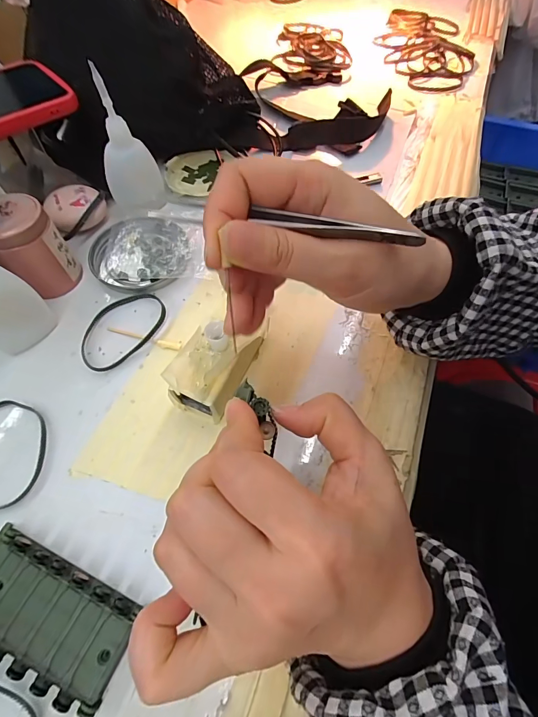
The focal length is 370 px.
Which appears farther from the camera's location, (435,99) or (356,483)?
(435,99)

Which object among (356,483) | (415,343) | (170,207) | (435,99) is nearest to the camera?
(356,483)

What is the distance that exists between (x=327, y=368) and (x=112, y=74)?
321 millimetres

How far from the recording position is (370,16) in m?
0.575

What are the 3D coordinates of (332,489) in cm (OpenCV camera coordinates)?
(2.6, 5.3, 15.2)

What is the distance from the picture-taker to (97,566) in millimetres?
215

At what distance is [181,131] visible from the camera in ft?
1.150

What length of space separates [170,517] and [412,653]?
0.365 ft

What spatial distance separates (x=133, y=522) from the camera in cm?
22.4

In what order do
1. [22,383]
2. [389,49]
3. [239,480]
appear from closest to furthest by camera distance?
1. [239,480]
2. [22,383]
3. [389,49]

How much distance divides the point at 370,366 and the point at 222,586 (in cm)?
17.9

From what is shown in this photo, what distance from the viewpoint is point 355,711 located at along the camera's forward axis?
14.0 centimetres

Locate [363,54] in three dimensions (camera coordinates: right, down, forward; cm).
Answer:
(13.7, -43.8, 49.8)

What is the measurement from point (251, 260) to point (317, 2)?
770 mm

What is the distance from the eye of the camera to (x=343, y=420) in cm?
16.2

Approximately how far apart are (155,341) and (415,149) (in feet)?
1.129

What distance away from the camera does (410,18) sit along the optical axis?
0.516 metres

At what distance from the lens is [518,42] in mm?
691

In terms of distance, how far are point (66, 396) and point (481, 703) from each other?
0.878 ft

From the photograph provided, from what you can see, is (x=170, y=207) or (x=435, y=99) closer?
(x=170, y=207)

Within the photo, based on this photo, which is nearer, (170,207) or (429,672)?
(429,672)

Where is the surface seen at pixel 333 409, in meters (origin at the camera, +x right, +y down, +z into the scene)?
(0.029, 0.022, 0.163)

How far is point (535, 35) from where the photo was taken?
2.229ft
